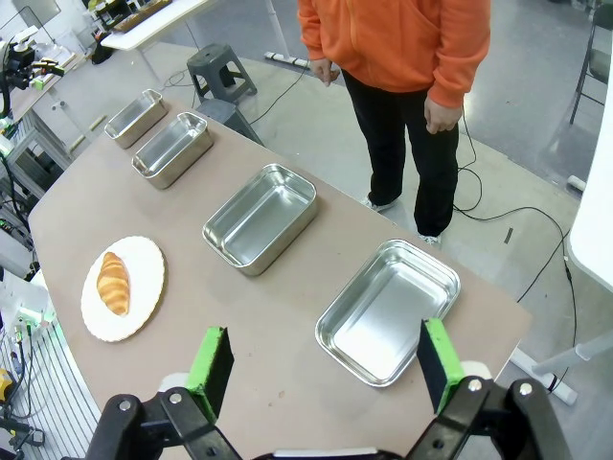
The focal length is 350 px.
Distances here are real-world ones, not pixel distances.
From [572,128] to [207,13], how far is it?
418.1cm

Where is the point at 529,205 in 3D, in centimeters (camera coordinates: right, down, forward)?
(107.1, -15.2, 142.4)

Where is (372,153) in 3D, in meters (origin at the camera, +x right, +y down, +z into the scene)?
(0.252, -0.323, 1.299)

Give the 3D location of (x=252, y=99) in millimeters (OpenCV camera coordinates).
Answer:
(-398, -1001, 2355)

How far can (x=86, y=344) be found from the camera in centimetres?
57.5

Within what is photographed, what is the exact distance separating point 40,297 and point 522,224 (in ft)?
6.306

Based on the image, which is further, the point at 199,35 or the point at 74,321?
the point at 199,35

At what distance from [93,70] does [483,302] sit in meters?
5.244

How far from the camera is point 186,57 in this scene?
9.911ft

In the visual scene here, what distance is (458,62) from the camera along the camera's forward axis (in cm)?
58.6

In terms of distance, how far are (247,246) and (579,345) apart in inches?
36.12

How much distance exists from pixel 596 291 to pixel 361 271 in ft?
4.554

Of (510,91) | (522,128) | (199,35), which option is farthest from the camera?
(199,35)

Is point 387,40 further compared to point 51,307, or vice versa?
point 51,307

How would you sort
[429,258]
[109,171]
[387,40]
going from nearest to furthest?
[429,258]
[387,40]
[109,171]

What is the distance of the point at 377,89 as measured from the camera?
93.4 centimetres

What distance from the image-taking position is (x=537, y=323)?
3.810 feet

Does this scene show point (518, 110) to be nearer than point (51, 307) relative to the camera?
No

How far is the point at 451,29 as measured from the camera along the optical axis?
1.761ft

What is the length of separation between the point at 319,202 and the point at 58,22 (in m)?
5.224

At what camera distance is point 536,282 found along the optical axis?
1244mm

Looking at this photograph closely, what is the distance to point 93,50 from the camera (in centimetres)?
386.0

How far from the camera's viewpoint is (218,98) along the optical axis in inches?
86.61
